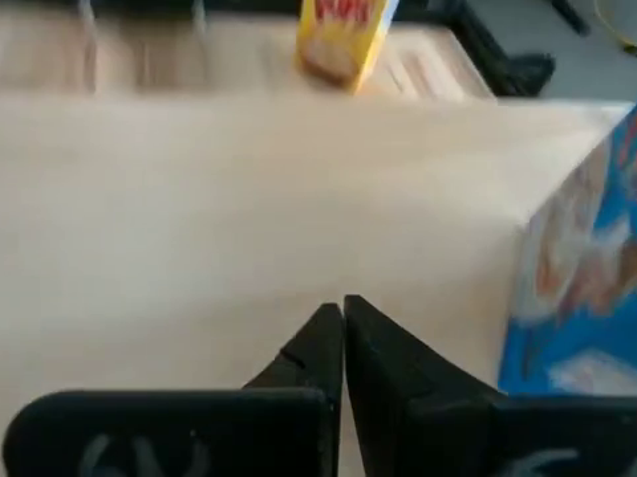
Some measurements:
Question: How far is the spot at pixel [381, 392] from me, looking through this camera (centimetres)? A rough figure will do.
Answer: About 7 centimetres.

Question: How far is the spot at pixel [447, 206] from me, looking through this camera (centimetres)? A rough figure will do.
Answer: About 16 centimetres.

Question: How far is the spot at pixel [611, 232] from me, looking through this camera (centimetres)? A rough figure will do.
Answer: About 10 centimetres.

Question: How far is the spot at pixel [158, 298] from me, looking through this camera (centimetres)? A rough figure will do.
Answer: About 12 centimetres.

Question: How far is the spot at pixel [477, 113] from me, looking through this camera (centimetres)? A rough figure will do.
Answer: About 20 centimetres.

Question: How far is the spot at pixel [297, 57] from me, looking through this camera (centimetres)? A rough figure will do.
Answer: About 42 centimetres.

